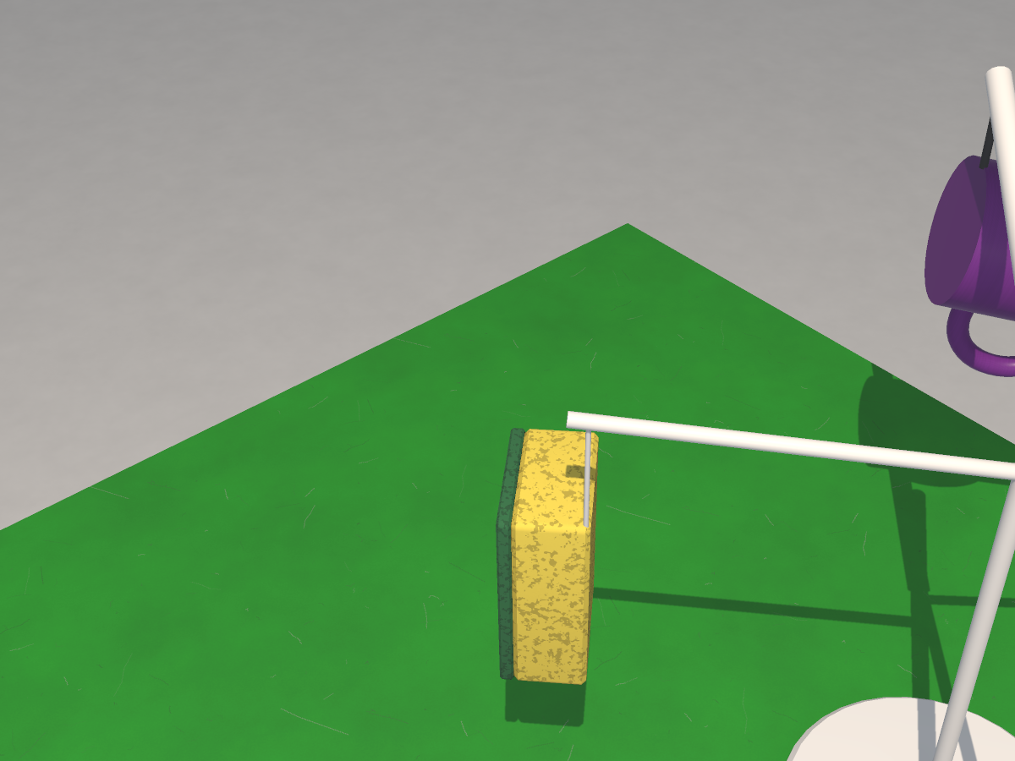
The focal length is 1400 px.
The direct distance between the sponge at (x=545, y=556) and point (x=977, y=702) works out to 28.4 centimetres.
Point (x=86, y=62) appears at a camera distance of 299.9 centimetres.
The distance between the camera and the sponge at (x=545, y=556) comes out to 56.1 centimetres.
Looking at point (x=595, y=208) and point (x=975, y=446), the camera sits closer to point (x=975, y=446).
The camera is separated from point (x=273, y=456) by 86.8 centimetres.
Between point (x=682, y=487) and point (x=342, y=105), the nearer to the camera turns out to be point (x=682, y=487).
The distance between the lens and point (x=977, y=702) is 71.1 centimetres.
